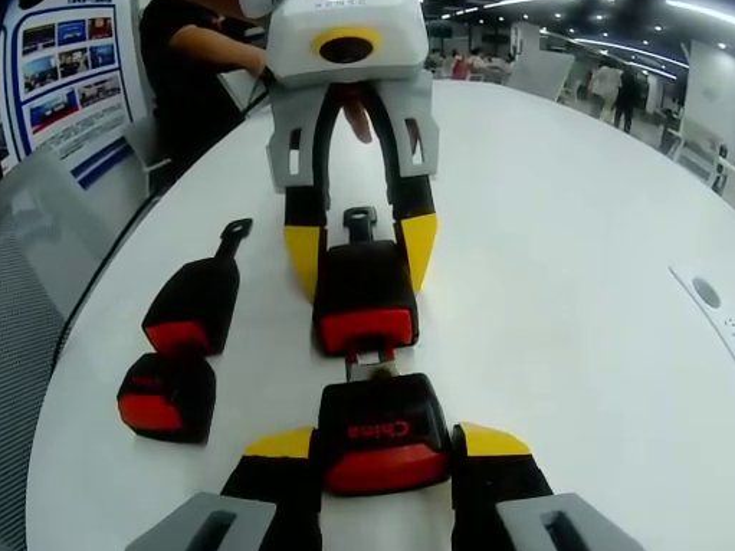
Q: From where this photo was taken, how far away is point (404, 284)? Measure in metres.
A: around 0.150 m
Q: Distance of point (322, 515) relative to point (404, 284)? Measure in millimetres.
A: around 114 mm
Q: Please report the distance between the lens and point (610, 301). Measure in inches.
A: around 6.6 in
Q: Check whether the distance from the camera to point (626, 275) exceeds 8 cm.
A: yes
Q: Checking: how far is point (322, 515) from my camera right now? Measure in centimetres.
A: around 9.4 cm
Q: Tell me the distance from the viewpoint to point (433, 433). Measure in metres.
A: around 0.099 m
